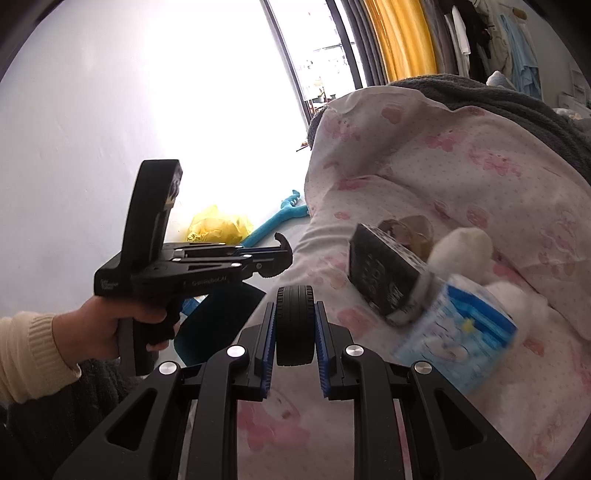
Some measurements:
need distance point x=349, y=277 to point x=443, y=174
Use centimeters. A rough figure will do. ~18 cm
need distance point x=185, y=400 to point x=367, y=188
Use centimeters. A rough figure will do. ~35 cm
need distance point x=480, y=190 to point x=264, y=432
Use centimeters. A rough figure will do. ~30 cm
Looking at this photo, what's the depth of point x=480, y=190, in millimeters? ~178 mm
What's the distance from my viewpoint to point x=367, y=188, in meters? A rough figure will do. ~0.33 m
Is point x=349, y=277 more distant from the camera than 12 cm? yes
